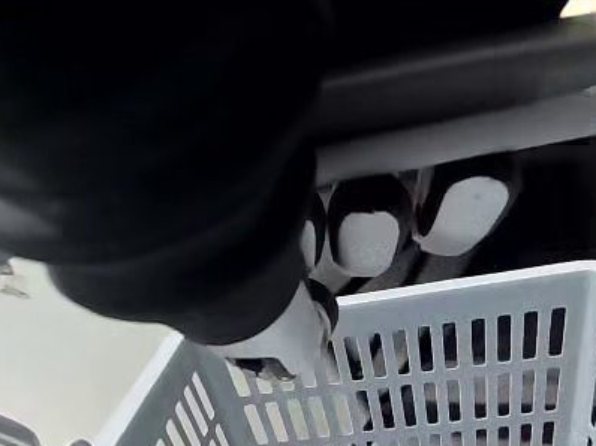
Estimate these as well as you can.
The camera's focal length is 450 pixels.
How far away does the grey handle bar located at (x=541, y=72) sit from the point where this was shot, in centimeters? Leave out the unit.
9.5
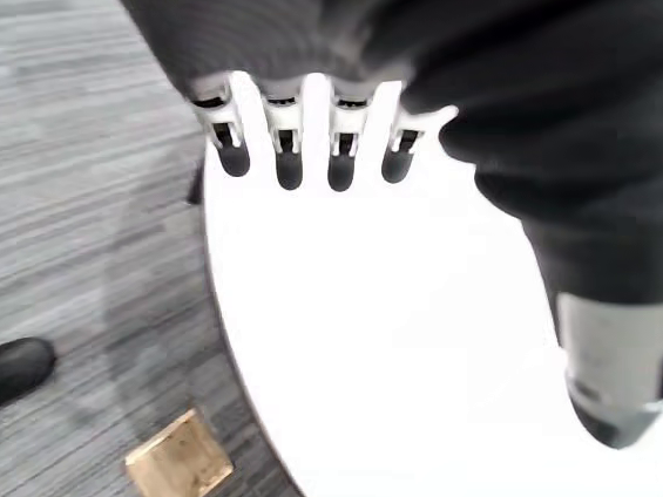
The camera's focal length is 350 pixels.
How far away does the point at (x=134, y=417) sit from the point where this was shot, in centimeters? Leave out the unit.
50.7
